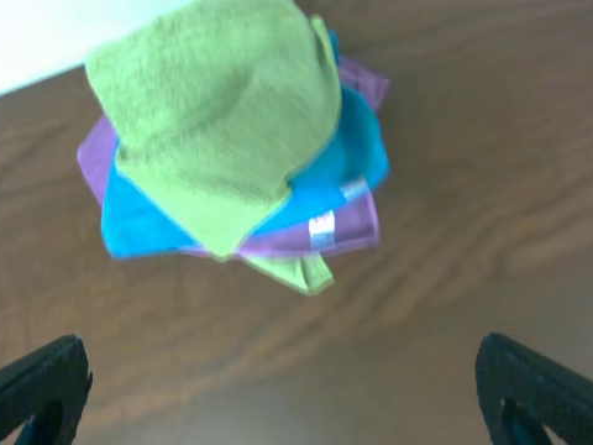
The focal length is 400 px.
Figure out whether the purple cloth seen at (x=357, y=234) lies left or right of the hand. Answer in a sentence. The purple cloth seen at (x=357, y=234) is positioned to the gripper's right.
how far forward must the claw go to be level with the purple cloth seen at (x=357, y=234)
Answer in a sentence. Projected onto the approach axis, the distance from the fingertips to the purple cloth seen at (x=357, y=234) comes to 222 millimeters.
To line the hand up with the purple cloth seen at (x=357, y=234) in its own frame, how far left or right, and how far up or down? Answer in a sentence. Aligning the claw with the purple cloth seen at (x=357, y=234) in gripper coordinates takes 65 millimeters right and 75 millimeters down.
